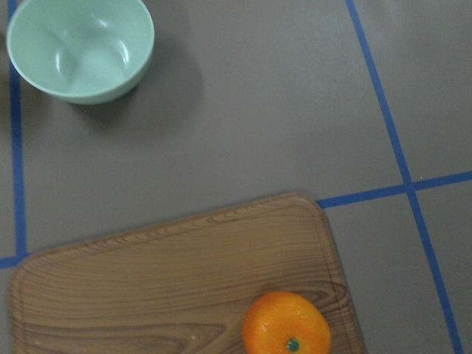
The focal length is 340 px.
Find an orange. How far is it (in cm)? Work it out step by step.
Location: (282, 324)
Edges: (243, 322), (327, 322)
Apparent size = 327 - 243 = 84 px
Real size ≈ 6.8 cm
Distance = focal length * real size / apparent size = 340 * 6.8 / 84 = 27.5 cm
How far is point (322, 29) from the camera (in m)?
0.420
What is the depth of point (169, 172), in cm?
35.6
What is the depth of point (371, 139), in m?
0.387
